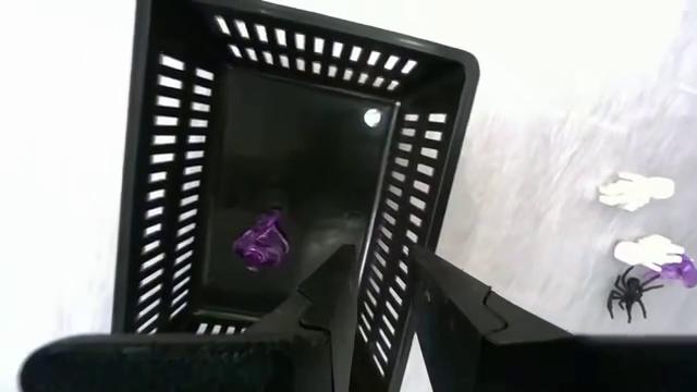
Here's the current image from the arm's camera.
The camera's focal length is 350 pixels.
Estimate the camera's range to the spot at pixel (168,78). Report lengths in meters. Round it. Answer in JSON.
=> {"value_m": 0.13}
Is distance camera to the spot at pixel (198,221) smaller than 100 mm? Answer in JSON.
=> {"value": false}
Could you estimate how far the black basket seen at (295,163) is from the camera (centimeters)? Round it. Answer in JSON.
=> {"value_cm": 17}
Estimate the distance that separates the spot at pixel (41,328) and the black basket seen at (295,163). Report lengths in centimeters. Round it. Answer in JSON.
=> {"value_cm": 16}
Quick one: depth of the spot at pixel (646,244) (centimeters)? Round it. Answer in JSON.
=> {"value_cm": 20}
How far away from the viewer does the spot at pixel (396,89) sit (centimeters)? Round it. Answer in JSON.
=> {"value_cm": 16}
